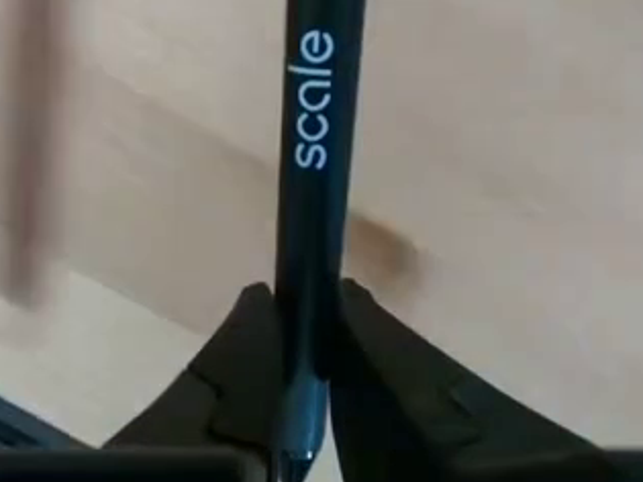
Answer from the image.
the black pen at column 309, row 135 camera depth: 8.3 centimeters
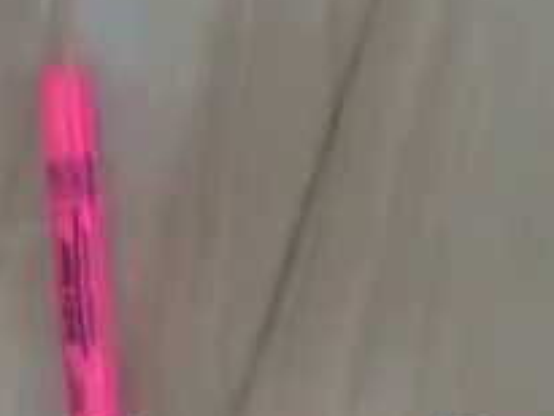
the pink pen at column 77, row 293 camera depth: 15.8 centimeters
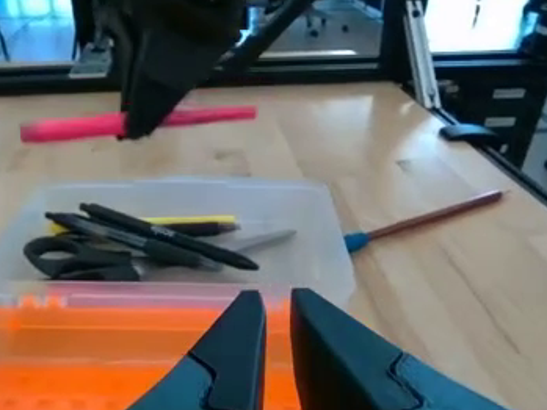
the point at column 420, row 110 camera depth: 64.2 centimeters
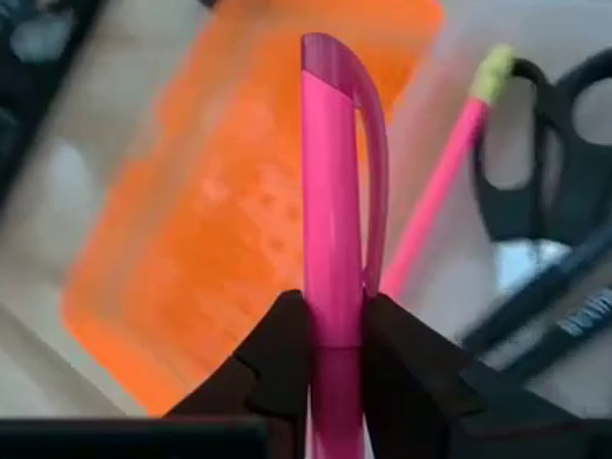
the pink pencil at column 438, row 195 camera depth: 21.8 centimeters
